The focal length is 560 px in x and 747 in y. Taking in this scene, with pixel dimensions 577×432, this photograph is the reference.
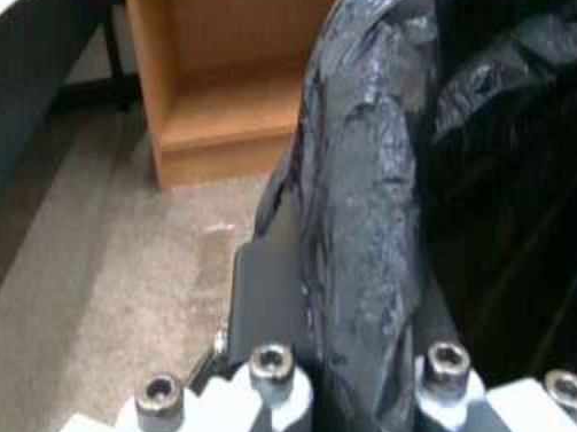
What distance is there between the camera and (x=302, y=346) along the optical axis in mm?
102

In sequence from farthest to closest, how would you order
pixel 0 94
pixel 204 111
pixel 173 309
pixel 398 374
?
pixel 204 111 > pixel 173 309 > pixel 0 94 > pixel 398 374

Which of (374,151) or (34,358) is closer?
(374,151)

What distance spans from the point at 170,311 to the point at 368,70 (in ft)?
2.366

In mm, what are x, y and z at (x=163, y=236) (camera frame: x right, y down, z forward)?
(-207, 26, 924)

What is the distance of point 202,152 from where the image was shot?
100.2 cm

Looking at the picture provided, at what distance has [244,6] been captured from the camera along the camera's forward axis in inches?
46.82

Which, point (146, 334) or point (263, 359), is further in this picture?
point (146, 334)

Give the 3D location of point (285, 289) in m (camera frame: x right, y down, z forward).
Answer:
(-0.001, 0.011, 0.114)

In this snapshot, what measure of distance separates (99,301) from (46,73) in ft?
0.844

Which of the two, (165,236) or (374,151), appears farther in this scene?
(165,236)

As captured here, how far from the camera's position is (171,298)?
81.6cm

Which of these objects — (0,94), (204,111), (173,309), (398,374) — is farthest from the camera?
(204,111)

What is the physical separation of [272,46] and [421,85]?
1143 mm

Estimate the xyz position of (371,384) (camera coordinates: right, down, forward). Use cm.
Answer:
(1.3, 2.0, 9.0)

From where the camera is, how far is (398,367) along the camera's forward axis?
0.090 meters

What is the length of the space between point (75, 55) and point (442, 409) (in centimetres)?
92.5

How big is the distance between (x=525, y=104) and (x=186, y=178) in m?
0.888

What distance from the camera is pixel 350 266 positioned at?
0.323 feet

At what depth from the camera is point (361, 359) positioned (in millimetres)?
92

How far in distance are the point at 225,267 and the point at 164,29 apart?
43.0 centimetres

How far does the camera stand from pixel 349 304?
3.79 inches

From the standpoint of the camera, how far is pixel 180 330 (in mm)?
768
